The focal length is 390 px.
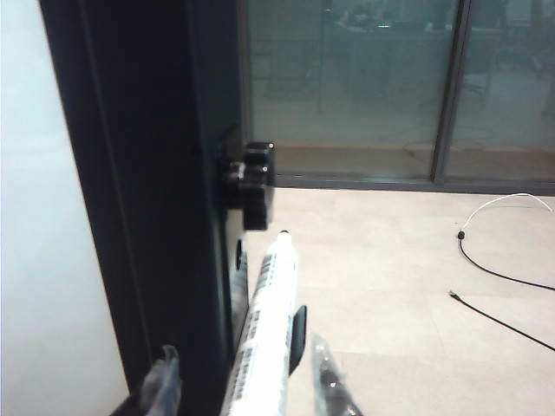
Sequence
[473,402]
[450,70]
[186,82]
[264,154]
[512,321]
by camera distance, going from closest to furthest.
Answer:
[186,82]
[264,154]
[473,402]
[512,321]
[450,70]

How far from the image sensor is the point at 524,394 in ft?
3.416

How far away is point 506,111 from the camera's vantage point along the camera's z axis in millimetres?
1926

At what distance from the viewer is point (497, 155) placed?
2027mm

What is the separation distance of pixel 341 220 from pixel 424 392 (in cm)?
96.0

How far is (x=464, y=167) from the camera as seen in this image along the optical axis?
2062 millimetres

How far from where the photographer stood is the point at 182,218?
3.29 inches

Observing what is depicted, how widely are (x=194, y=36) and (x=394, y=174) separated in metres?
2.123

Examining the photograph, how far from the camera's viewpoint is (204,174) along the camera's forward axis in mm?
79

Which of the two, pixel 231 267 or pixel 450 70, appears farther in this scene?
pixel 450 70

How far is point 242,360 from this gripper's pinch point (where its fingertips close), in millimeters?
9

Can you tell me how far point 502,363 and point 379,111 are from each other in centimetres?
124.3

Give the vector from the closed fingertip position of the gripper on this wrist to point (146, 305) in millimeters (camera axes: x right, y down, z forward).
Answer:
(-24, -13, 1)

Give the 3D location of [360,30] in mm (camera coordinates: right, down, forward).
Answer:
(355, -803, 1805)

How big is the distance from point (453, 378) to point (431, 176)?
1225 millimetres

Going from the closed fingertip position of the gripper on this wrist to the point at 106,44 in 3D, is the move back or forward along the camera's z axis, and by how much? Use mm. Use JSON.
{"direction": "back", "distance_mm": 26}

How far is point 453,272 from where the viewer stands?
60.54 inches

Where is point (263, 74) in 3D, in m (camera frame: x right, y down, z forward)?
(-0.093, -0.641, 1.907)

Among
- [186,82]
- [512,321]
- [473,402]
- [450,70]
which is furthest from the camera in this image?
[450,70]

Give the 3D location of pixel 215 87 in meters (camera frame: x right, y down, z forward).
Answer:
(-0.013, -0.024, 0.079)

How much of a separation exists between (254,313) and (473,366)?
122.6 centimetres

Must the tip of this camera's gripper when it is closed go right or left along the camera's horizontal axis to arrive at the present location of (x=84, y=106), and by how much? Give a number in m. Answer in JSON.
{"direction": "left", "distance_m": 0.031}

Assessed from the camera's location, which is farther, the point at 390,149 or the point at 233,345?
the point at 390,149

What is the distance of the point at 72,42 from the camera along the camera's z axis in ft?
0.243

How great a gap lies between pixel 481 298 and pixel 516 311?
111mm

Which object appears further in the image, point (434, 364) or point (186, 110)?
point (434, 364)

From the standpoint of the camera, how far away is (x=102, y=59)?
0.233ft
